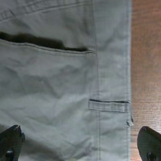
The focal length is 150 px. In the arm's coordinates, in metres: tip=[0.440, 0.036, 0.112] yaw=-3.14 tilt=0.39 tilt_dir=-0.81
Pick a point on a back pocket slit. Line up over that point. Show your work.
Back pocket slit: at (34, 42)
Spot straight below the gripper: (103, 92)
Error right in the picture ≈ -0.109 m
Error up in the picture ≈ 0.072 m
Picture right, in the arm's axes = (cos(yaw), sin(yaw)) = (cos(-3.14), sin(-3.14)) = (-1.000, -0.002)
Picture up, in the arm's axes = (-sin(yaw), cos(yaw)) = (0.002, -1.000)
Move = error right × picture right + error up × picture up = -0.109 × (-1.000, -0.002) + 0.072 × (0.002, -1.000) = (0.109, -0.072) m
Target = tip + move = (0.440, 0.036) + (0.109, -0.072) = (0.549, -0.036) m
Distance to move = √(0.109² + (-0.072)²) = 0.131 m
Lined up before the move (within 0.02 m)? 0.131 ≥ 0.02, so no
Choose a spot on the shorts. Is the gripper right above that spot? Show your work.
Shorts: at (28, 90)
Spot straight below the gripper: (103, 92)
Error right in the picture ≈ -0.126 m
Error up in the picture ≈ -0.005 m
Picture right, in the arm's axes = (cos(yaw), sin(yaw)) = (cos(-3.14), sin(-3.14)) = (-1.000, -0.002)
Picture up, in the arm's axes = (-sin(yaw), cos(yaw)) = (0.002, -1.000)
Move = error right × picture right + error up × picture up = -0.126 × (-1.000, -0.002) + (-0.005) × (0.002, -1.000) = (0.126, 0.005) m
Target = tip + move = (0.440, 0.036) + (0.126, 0.005) = (0.566, 0.041) m
Distance to move = √(0.126² + 0.005²) = 0.126 m
Lined up (within 0.02 m)? 0.126 ≥ 0.02, so no
